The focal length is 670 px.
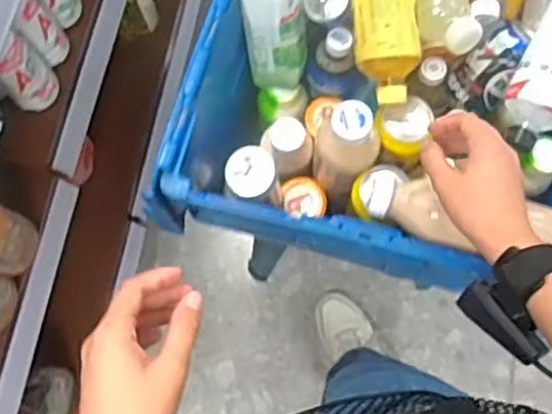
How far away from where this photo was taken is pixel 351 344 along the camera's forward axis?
1241 mm

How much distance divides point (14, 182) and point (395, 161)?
21.69 inches

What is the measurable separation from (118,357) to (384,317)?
3.075 ft

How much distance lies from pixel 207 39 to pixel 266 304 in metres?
0.760

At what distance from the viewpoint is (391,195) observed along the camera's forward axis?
0.638m

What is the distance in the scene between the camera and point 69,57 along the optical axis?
944mm

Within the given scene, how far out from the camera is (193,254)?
4.455ft

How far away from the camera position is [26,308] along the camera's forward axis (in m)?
0.911

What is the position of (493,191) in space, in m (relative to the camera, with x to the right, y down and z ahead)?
(0.169, -0.014, 0.523)

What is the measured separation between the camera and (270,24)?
2.267 feet

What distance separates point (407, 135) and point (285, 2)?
0.626 feet

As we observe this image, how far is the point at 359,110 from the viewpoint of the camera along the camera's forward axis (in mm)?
650

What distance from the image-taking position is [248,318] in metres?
1.315

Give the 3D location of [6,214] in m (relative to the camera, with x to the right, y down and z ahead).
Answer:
(-0.329, 0.007, 0.823)

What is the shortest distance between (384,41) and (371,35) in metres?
0.016

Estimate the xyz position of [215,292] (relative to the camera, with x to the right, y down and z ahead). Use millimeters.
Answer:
(-117, 160, 1319)

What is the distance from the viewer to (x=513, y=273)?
481mm
